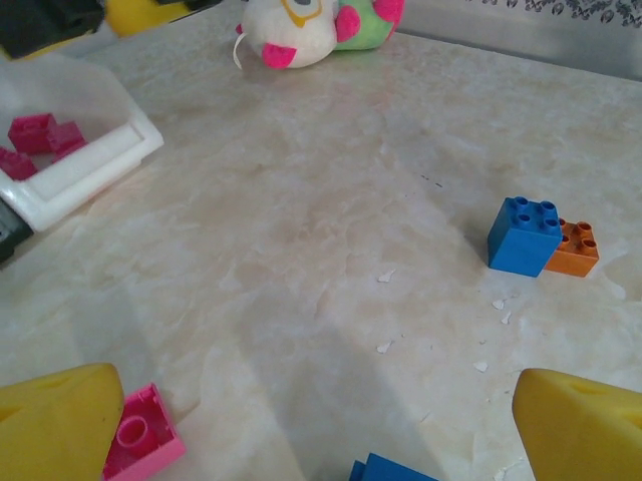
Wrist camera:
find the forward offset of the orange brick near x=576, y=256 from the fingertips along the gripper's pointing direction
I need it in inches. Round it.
Something like 6 in.
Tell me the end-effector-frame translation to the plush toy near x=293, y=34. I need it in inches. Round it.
The fingertips will meet the plush toy near x=293, y=34 after a gripper-frame move of 1 in to the left, 4 in up and 17 in forward.
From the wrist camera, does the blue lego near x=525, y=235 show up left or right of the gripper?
The answer is right.
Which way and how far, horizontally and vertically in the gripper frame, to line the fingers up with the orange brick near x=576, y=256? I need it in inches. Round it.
Go 7 in to the right and 2 in down.
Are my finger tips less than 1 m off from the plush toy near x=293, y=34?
yes
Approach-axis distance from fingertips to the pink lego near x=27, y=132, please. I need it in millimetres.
Approx. 271 mm.
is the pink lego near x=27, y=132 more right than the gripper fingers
no
